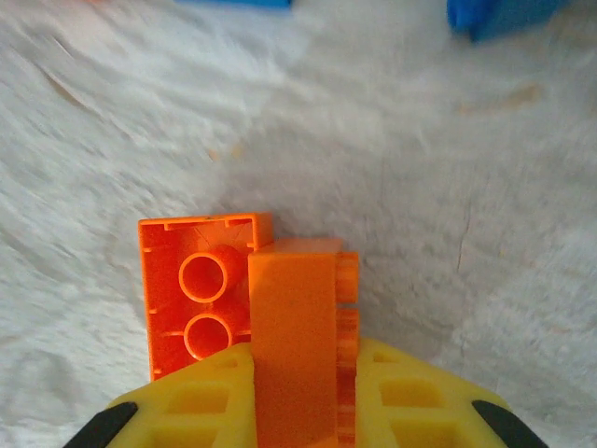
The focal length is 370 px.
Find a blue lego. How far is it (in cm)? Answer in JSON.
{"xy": [488, 19], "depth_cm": 8.7}
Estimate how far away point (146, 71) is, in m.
0.117
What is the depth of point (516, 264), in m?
0.103
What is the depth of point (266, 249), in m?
0.086
